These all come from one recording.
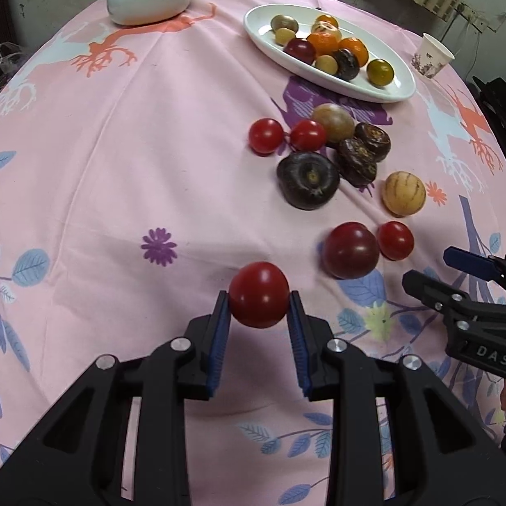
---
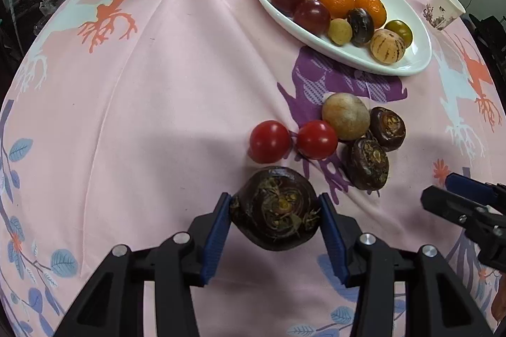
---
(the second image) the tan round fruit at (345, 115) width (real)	4.2 centimeters
